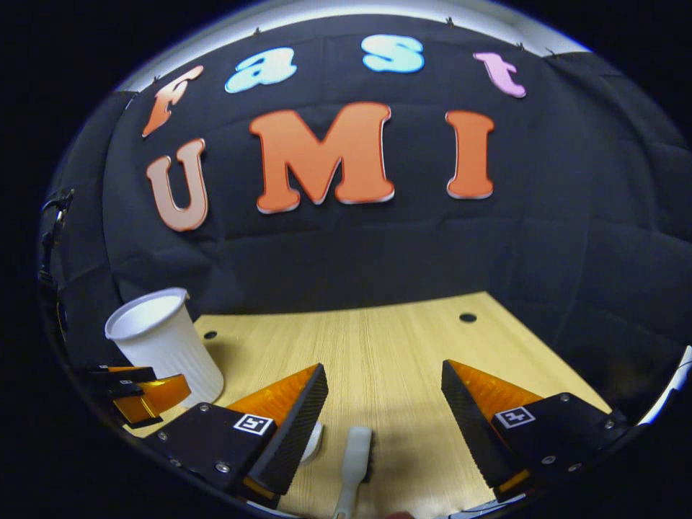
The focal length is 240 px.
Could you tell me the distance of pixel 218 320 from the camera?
65.5 cm

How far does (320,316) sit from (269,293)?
16.3cm

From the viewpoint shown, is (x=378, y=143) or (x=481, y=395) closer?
(x=481, y=395)

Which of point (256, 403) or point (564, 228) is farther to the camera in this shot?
point (564, 228)

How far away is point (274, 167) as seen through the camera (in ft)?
1.560

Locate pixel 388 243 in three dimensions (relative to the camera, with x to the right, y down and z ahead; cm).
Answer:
(10.3, -4.6, 55.8)

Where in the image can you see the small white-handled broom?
(353, 461)

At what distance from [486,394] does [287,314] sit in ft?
2.092

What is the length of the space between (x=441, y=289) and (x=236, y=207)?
1.981 ft

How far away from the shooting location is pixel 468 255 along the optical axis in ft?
1.869

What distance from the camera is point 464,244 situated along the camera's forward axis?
1.819 ft

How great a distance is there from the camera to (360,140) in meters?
0.452

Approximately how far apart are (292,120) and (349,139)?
0.146 meters

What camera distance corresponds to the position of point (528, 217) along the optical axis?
506 millimetres

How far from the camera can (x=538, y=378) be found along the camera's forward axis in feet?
0.878

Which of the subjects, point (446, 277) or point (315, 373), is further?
point (446, 277)

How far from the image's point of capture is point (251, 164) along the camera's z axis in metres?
0.469

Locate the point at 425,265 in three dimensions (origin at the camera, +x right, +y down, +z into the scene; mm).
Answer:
(210, 18, 583)
